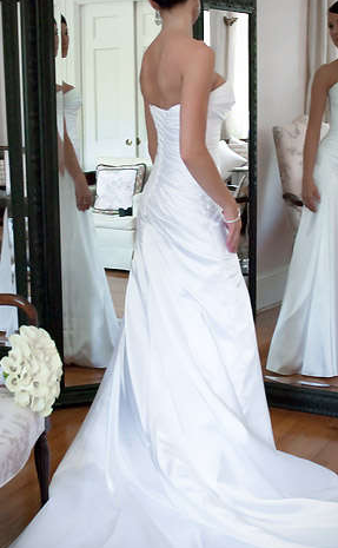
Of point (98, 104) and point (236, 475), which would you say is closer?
point (236, 475)

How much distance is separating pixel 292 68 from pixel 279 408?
154 cm

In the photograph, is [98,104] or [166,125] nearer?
[166,125]

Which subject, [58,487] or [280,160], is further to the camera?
[280,160]

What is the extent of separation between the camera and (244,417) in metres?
2.70

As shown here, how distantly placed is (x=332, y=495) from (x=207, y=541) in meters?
0.49

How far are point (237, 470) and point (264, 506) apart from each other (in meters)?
0.14

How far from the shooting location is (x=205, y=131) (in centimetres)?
254

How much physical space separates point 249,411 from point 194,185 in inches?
30.3

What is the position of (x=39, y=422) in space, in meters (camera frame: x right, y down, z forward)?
(-0.38, 0.44, 2.45)

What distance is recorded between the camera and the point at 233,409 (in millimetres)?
2642

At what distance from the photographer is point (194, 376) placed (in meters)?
2.63

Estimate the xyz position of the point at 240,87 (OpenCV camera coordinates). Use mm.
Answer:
(323, -837, 3669)

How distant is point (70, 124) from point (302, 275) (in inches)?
48.9

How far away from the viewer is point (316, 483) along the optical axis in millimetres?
2729

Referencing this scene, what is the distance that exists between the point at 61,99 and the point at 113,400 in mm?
1515

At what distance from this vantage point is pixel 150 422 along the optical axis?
264 cm

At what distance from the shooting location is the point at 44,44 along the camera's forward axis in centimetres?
353

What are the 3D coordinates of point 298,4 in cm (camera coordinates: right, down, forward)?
(56, -116, 350)

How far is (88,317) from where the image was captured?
3.79m

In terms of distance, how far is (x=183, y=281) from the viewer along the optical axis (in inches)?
105
